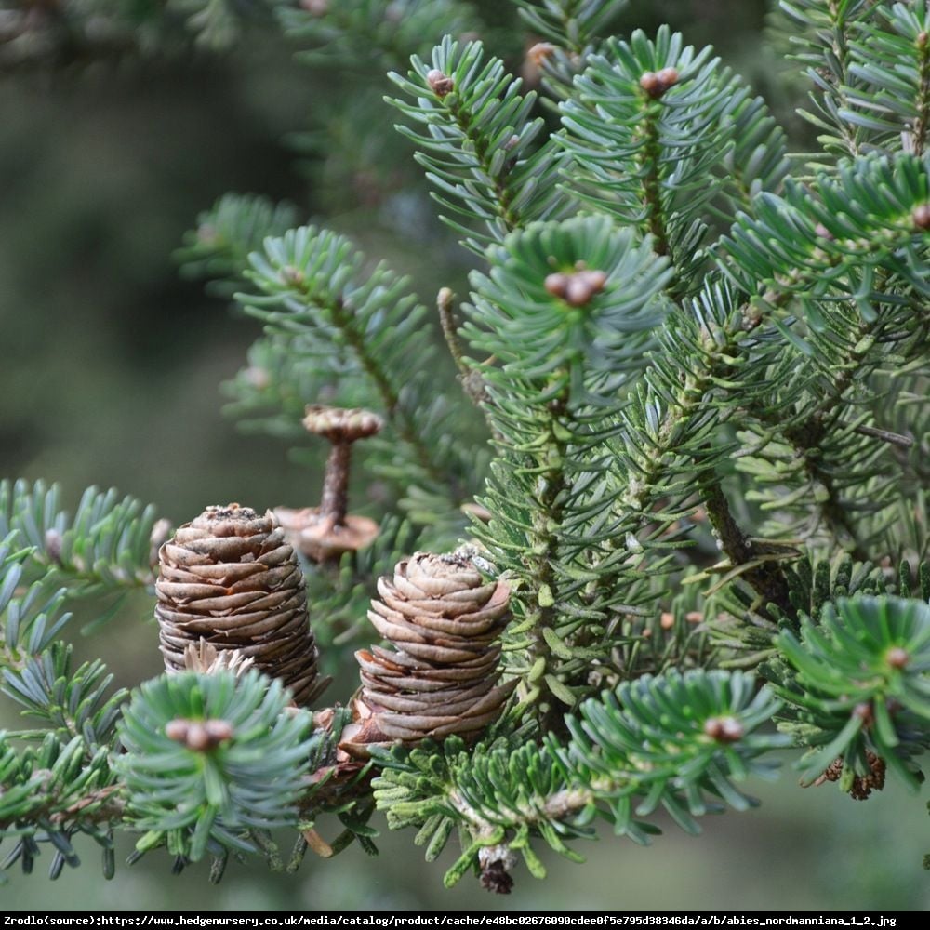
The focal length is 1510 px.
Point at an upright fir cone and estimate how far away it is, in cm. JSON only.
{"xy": [431, 655], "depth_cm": 33.5}
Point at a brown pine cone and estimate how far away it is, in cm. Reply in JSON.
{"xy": [237, 597], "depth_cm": 35.7}
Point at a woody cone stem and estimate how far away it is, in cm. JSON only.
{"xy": [334, 500], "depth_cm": 45.4}
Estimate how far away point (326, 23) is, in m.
0.55
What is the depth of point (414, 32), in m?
0.55
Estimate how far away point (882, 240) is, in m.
0.31
